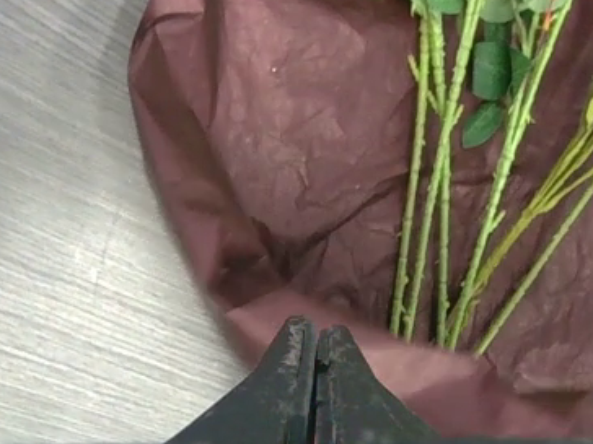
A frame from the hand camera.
i need the depth for pixel (430, 158) Approximately 40.8 centimetres
Check which of pixel (217, 70) and pixel (554, 378) is farther from the camera. Pixel (554, 378)
From pixel (430, 158), how far is pixel (217, 70)? Approximately 13.3 centimetres
